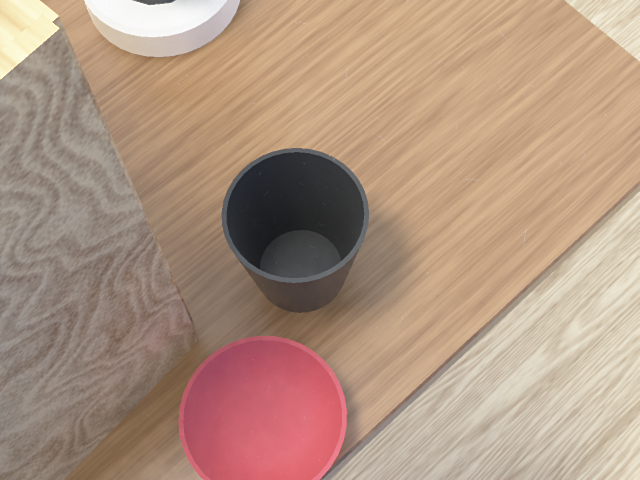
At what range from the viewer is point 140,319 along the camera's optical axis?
57.6 centimetres

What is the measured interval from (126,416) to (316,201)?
0.631 ft

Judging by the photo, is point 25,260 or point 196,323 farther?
point 196,323

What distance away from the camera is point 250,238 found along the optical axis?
2.206ft

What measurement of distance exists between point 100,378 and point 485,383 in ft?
3.718

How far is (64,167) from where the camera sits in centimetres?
40.5

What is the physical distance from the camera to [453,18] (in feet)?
2.569

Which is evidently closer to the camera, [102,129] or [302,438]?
[102,129]

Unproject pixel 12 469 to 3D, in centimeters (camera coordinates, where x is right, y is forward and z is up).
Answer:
(-17.6, 56.9, -13.1)

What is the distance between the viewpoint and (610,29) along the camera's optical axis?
189.5 centimetres

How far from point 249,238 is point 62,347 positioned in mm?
185

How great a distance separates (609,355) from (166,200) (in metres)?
1.117

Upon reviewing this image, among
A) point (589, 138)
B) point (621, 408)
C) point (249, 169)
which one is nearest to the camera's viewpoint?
point (249, 169)

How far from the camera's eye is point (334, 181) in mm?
644

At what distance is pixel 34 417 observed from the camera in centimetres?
54.6

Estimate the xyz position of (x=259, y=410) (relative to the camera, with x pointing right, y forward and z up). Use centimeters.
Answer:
(-4.0, 66.2, -11.3)

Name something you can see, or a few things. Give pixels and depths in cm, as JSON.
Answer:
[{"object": "cup", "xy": [296, 225], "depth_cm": 70.6}]

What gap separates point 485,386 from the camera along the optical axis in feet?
5.358
